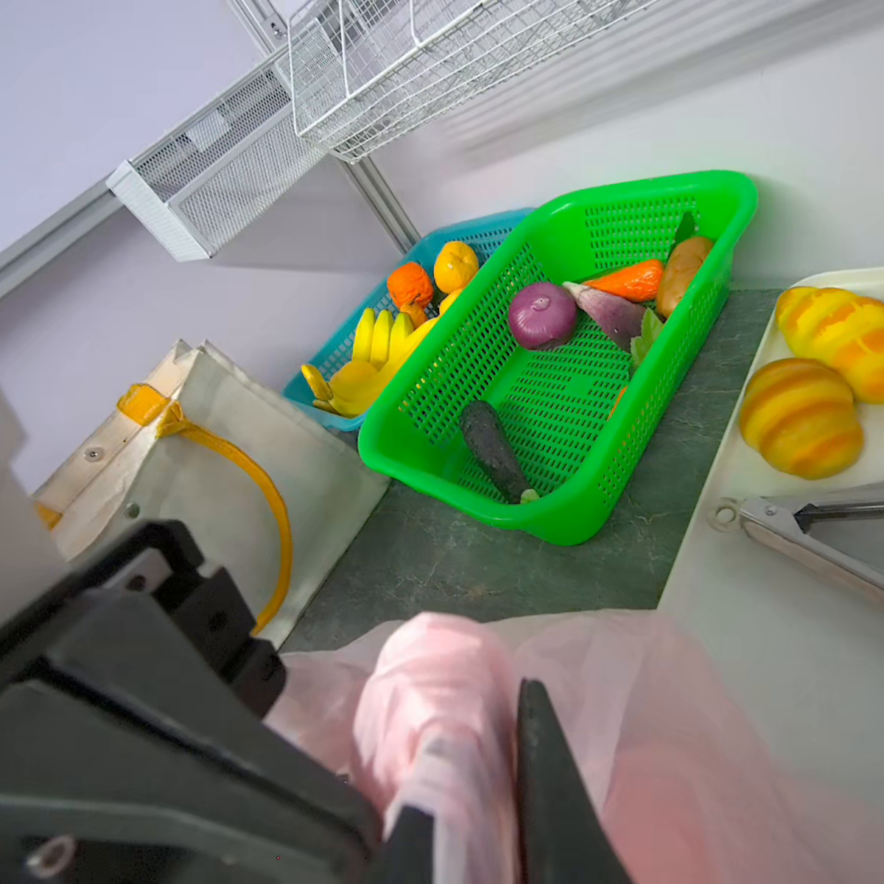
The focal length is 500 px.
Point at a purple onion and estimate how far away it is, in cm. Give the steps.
Position in the image: (541, 315)
Edges: (508, 316), (577, 316)
Span in the image = 577 − 508 = 69 px
True span ≈ 7.4 cm
Depth = focal length × true span / span in the image = 500 × 7.4 / 69 = 53.6 cm
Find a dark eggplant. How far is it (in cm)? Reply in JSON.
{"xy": [495, 451], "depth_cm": 45.5}
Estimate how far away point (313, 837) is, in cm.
8.8
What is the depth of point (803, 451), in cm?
31.8
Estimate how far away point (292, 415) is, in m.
0.511
